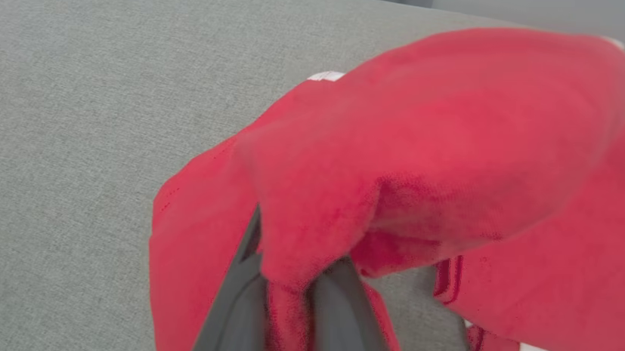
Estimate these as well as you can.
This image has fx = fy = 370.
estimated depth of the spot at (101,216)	9.3 in
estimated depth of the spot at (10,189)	10.3 in
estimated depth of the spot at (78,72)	11.9 in
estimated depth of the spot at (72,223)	9.3 in
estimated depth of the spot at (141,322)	8.0 in
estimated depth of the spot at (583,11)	20.1 in
